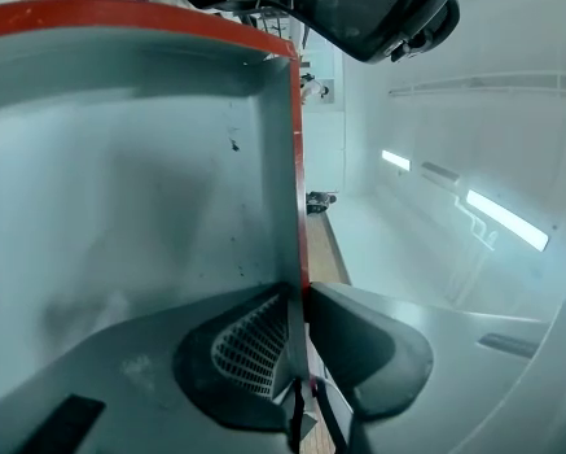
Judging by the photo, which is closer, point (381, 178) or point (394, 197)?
point (394, 197)

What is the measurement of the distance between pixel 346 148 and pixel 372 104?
4.654ft

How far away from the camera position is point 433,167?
2467 millimetres

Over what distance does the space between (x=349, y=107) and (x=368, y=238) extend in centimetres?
340.0

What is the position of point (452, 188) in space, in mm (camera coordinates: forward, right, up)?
(2115, 2326, 428)

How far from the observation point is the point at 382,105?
13.821ft

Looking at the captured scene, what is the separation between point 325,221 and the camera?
4.78 m

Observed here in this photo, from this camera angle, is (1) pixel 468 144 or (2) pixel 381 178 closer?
(1) pixel 468 144

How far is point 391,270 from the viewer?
10.059ft

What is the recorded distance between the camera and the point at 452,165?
2.57m

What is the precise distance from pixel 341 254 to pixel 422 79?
3972mm

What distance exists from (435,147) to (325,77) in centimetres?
337.7

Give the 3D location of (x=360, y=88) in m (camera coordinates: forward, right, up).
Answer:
(4.042, 2.023, 3.537)

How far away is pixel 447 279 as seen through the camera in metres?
2.61

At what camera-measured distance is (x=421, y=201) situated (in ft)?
9.46

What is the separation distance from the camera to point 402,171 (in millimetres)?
3430

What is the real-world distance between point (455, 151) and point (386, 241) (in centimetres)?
213.3

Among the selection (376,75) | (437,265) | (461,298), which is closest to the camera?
(461,298)

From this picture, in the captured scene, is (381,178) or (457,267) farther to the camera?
(381,178)

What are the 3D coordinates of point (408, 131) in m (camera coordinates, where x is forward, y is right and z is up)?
(3.637, 2.915, 2.107)

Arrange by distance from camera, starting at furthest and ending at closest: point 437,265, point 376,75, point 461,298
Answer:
point 376,75
point 437,265
point 461,298

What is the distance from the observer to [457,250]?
248.6 centimetres

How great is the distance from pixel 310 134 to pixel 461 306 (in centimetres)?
484.2
